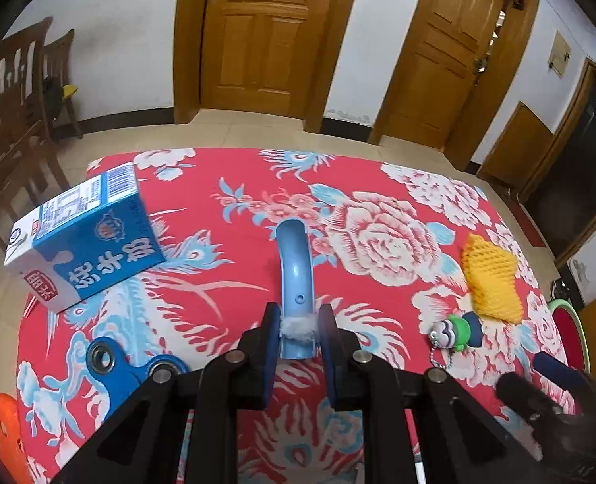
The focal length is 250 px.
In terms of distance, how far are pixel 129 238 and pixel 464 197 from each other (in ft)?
1.279

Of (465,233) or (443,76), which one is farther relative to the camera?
(443,76)

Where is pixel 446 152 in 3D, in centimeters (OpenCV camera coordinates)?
(137.1, -83.8, 185.2)

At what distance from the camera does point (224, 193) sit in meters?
0.209

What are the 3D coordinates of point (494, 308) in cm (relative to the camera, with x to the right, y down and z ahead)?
(16.7, 5.6, 15.3)

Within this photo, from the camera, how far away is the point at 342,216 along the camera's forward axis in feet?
0.700

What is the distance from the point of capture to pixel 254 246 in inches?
6.98

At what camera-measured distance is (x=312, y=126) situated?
149.8cm

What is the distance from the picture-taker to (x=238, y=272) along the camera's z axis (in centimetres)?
16.1

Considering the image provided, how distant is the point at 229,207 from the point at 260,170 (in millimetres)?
62

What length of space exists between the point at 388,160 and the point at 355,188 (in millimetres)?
1438

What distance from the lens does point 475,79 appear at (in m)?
1.298

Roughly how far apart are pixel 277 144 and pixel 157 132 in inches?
32.14

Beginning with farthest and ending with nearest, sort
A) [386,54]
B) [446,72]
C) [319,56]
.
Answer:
[446,72] → [319,56] → [386,54]

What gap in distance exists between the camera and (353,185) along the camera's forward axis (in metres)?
0.248

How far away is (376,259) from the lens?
7.42 inches

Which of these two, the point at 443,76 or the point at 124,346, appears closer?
the point at 124,346

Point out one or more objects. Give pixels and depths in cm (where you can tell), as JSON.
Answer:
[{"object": "blue fidget spinner", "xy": [122, 370], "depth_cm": 9.6}, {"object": "blue-and-white milk carton", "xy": [83, 239]}]
